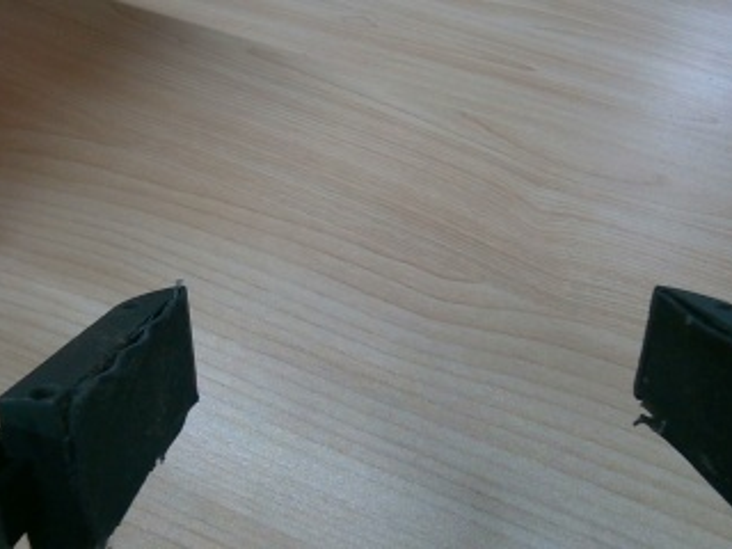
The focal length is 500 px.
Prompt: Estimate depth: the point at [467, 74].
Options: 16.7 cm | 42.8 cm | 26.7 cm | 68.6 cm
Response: 26.7 cm

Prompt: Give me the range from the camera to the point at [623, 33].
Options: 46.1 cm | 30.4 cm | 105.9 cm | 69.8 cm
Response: 30.4 cm

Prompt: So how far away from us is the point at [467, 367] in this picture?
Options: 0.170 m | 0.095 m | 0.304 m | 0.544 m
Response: 0.170 m

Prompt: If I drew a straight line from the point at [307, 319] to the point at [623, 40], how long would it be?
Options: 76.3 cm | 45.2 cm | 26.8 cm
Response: 26.8 cm

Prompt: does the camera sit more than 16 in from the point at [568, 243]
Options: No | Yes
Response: No

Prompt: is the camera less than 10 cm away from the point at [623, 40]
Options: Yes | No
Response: No

